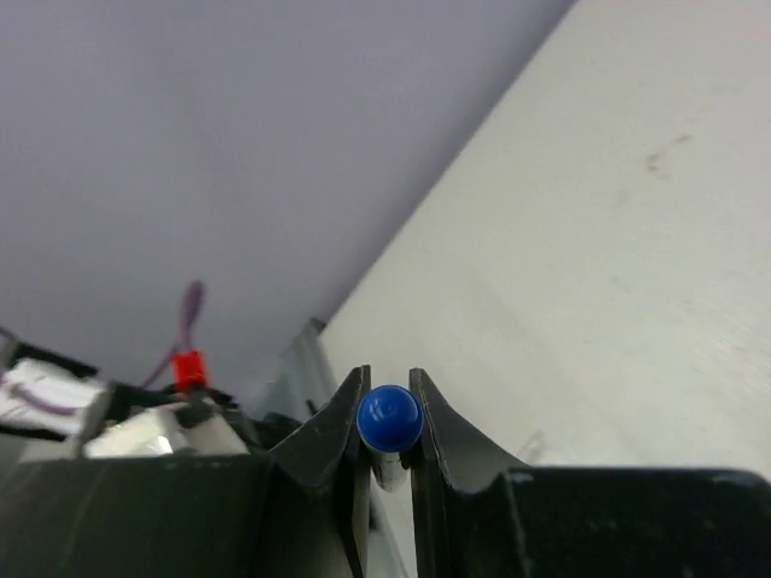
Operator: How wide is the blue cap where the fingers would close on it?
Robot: Around 1.3 cm, I'd say.
